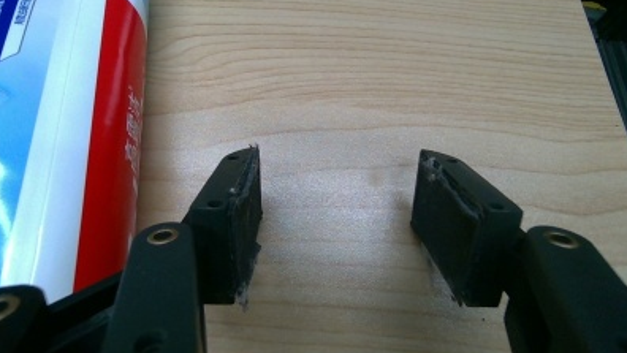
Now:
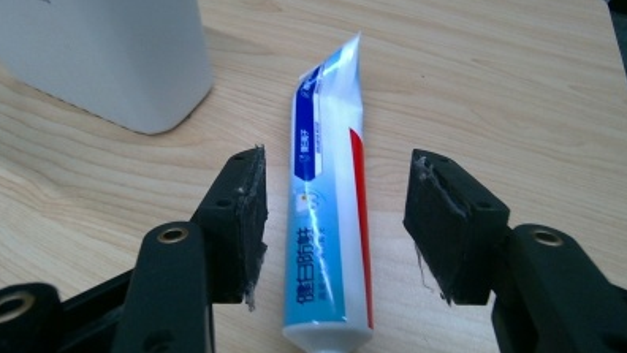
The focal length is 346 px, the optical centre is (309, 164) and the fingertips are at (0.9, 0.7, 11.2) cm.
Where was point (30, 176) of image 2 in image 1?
out of view
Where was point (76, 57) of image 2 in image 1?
out of view
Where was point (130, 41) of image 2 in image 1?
out of view
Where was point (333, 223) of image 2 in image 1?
[19, 134]
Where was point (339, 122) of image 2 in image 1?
out of view
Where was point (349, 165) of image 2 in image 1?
[91, 42]
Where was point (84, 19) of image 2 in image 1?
out of view
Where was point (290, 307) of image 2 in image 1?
out of view
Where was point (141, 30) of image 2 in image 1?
out of view
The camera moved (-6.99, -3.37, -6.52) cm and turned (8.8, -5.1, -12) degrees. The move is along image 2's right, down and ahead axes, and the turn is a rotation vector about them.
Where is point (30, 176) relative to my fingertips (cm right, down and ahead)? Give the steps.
In image 1: out of view, so can't triangulate
Depth by eye ≈ 20.1 cm
Right of the camera ≈ -16.4 cm
Down from the camera ≈ 0.7 cm
From the fingertips = (right, down, depth) - fingertips = (-16.4, 0.7, 20.1) - (0.9, 0.7, 11.2) = (-17.3, 0.0, 8.9) cm
Is that point where the fingertips would close? no
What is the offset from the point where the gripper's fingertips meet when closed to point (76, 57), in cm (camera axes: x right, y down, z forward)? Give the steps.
In image 1: out of view, so can't triangulate
Depth by eye ≈ 17.2 cm
Right of the camera = (x - centre x) * depth / focal length = (76 - 309) * 17.2 / 346 = -11.6 cm
Down from the camera = (y - centre y) * depth / focal length = (57 - 164) * 17.2 / 346 = -5.3 cm
From the fingertips = (right, down, depth) - fingertips = (-11.6, -5.3, 17.2) - (0.9, 0.7, 11.2) = (-12.5, -6.0, 6.0) cm
Is that point where the fingertips would close? no
